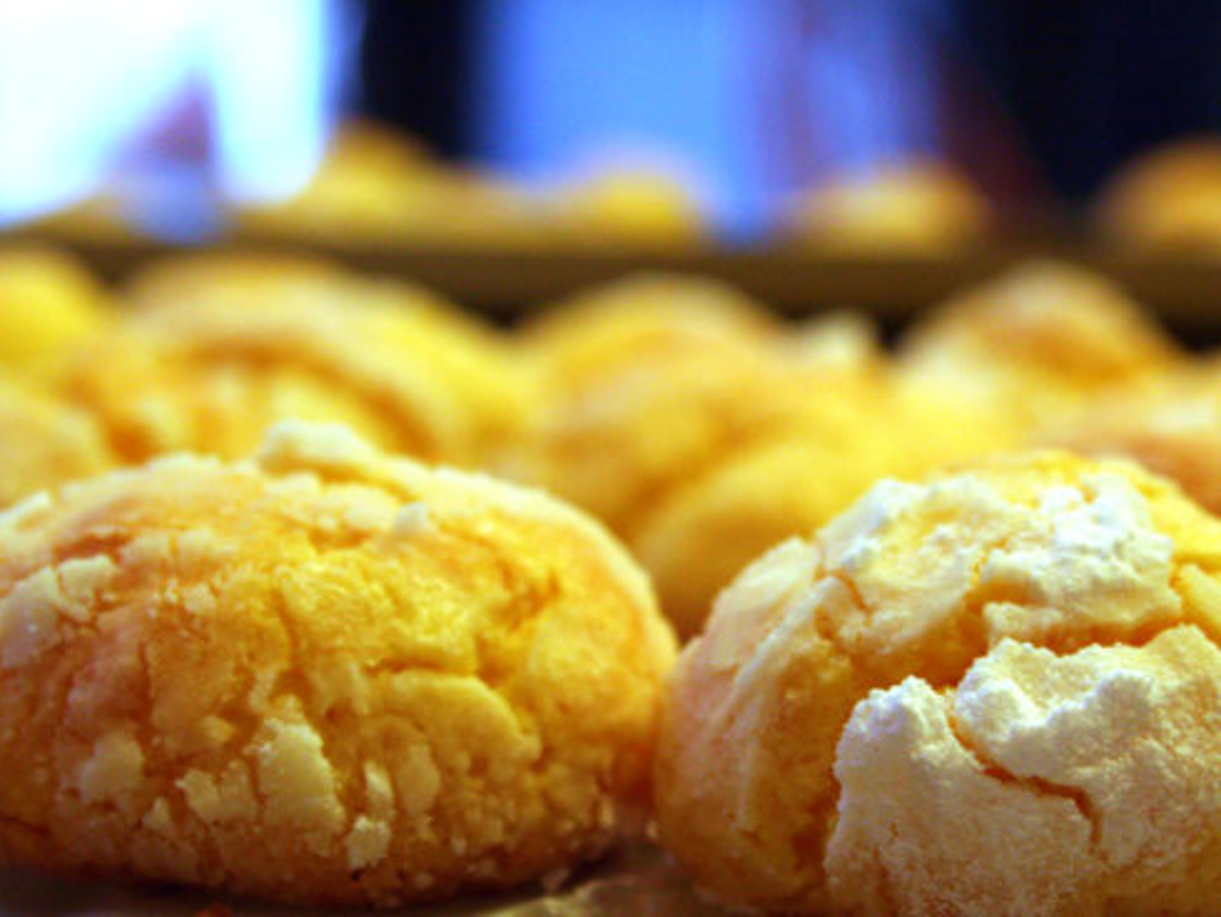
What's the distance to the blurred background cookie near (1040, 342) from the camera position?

45.4 centimeters

